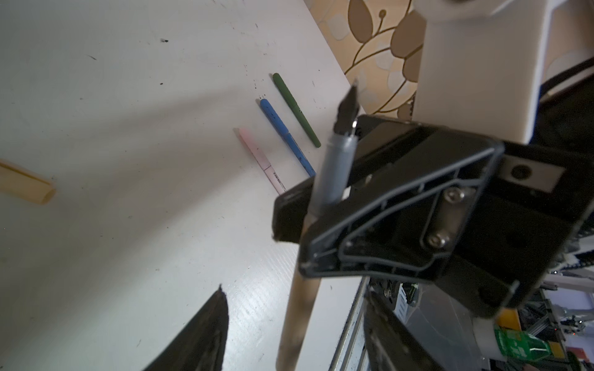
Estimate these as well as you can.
* **estimated depth of the surface at x=154, y=191:** 7.6 inches
* **range the surface at x=79, y=96 to the surface at x=410, y=299:** 22.4 inches
* **the surface at x=79, y=96 depth:** 7.0 inches
* **direct distance the surface at x=197, y=83–the surface at x=154, y=191:** 5.5 inches
* **the surface at x=92, y=173 depth:** 6.6 inches
* **which farther the surface at x=456, y=134 vs the surface at x=267, y=50:** The surface at x=267, y=50
* **the surface at x=410, y=299 camera distance:** 16.8 inches
